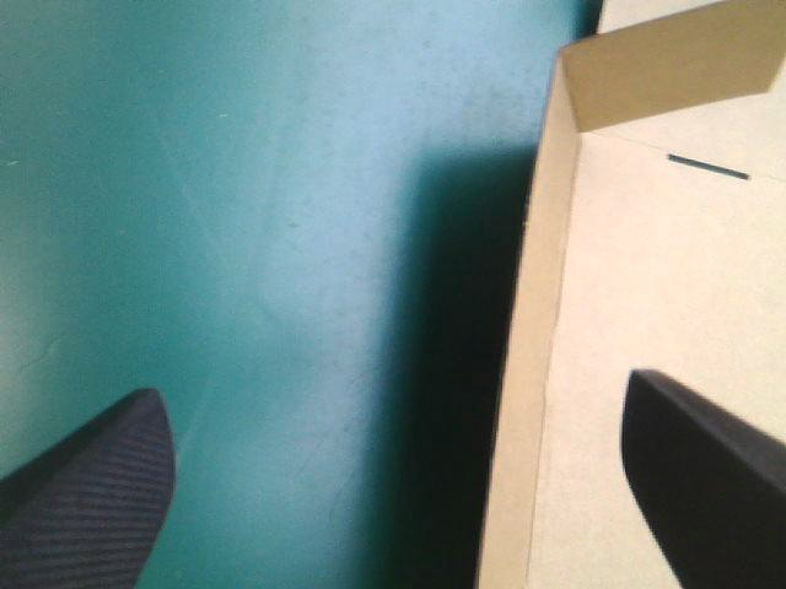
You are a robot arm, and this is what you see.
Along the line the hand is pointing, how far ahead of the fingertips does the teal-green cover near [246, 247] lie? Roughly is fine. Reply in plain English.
The gripper's remaining advance to be level with the teal-green cover near [246, 247] is 15cm.
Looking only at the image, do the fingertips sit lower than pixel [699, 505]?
No.
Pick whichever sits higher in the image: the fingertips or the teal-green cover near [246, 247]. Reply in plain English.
The teal-green cover near [246, 247] is higher in the image.
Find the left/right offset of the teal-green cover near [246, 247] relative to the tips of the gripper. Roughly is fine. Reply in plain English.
The arm's lateral step to align the jaws with the teal-green cover near [246, 247] is 6cm left.
